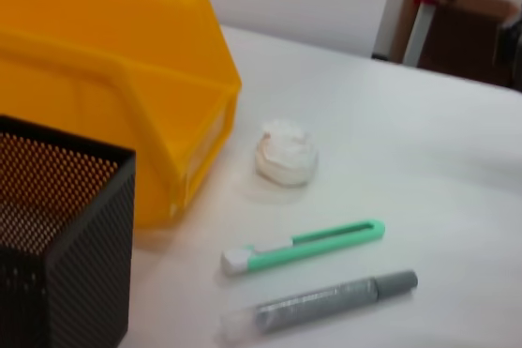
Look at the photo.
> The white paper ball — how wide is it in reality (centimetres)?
Maybe 5.0 cm.
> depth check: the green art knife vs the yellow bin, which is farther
The green art knife is the farther one.
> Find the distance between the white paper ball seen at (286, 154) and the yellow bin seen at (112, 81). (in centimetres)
It comes to 17.2 cm.
